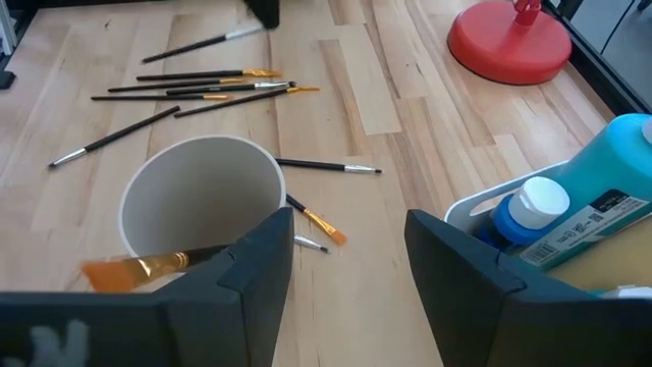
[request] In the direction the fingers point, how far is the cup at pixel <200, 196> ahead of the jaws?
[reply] 104mm
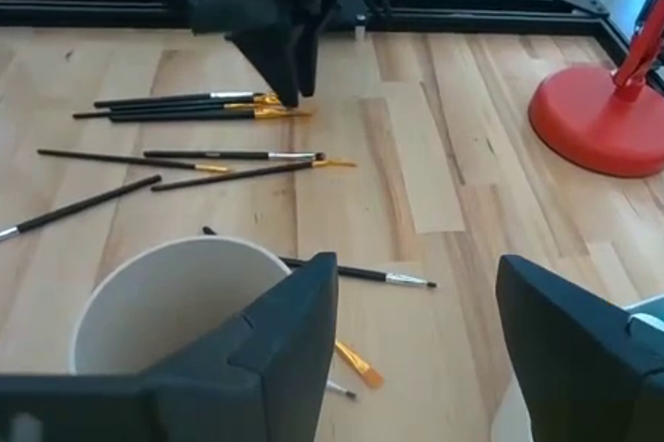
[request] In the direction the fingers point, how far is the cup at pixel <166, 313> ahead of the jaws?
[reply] 91mm
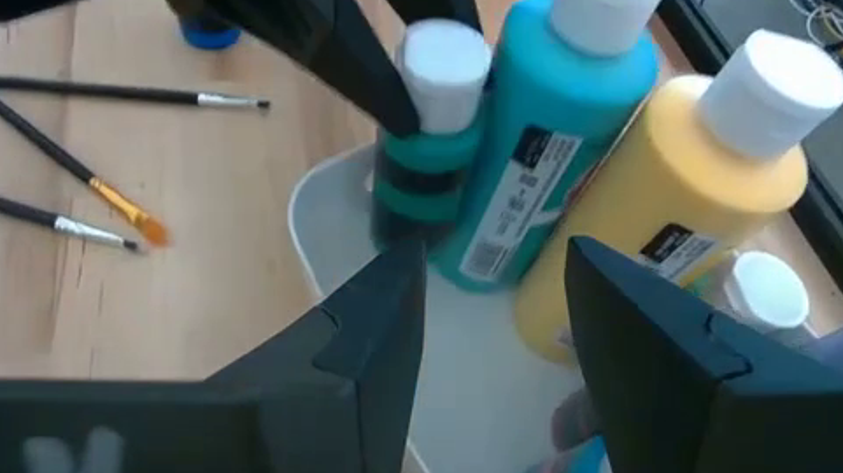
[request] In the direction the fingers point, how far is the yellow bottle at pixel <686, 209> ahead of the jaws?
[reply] 47mm
